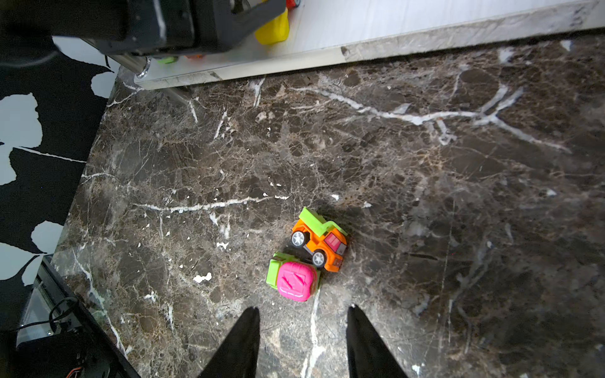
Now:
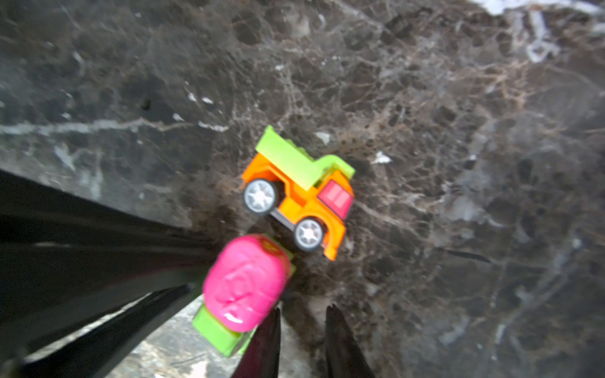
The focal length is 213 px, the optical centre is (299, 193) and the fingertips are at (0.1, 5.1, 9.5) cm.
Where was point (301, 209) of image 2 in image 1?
[316, 246]
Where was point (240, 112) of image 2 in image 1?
[294, 188]
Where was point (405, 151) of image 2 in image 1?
[378, 200]
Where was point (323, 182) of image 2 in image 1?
[327, 233]
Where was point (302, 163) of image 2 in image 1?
[317, 224]
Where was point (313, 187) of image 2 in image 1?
[322, 235]
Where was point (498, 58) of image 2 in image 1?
[423, 145]
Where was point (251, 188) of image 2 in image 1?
[295, 234]
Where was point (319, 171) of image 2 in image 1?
[325, 228]
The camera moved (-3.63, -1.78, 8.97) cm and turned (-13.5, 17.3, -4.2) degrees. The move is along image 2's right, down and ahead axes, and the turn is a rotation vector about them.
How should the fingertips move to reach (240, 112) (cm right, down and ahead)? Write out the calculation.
Match in image 1: (294, 188)
Lens distortion: small, but non-square pixels can throw off triangulation
Depth ≈ 11.1 cm
Right of the camera ≈ -3.1 cm
Down from the camera ≈ -4.0 cm
From the fingertips = (right, down, depth) − fingertips = (-3.1, -4.0, 11.1) − (0.1, 5.1, 9.5) = (-3.2, -9.1, 1.6) cm
Between the fingers? no
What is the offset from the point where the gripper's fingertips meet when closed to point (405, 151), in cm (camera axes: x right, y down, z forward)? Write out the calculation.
Match in image 1: (378, 200)
Lens distortion: small
Without the rotation = (378, 200) rotated by (13.5, -17.3, 4.2) degrees = (312, 153)
Disparity in x = 312 − 405 = -93 px
Pixels from centre = 312 − 299 = 13 px
Depth = (focal length × move right − pixels from centre × move ahead) / disparity = (213 × (-3.63) − 13 × 8.97) / (-93) = (-773.19 − 116.61) / (-93) = -889.8 / (-93) = 9.6 cm
Right of the camera = (x − centre x) × depth / focal length = (405 − 299) × 9.6 / 213 = 4.8 cm
Down from the camera = (y − centre y) × depth / focal length = (151 − 193) × 9.6 / 213 = -1.9 cm
From the fingertips = (right, down, depth) − fingertips = (4.8, -1.9, 9.6) − (0.1, 5.1, 9.5) = (4.7, -7.0, 0.1) cm
Between the fingers? no
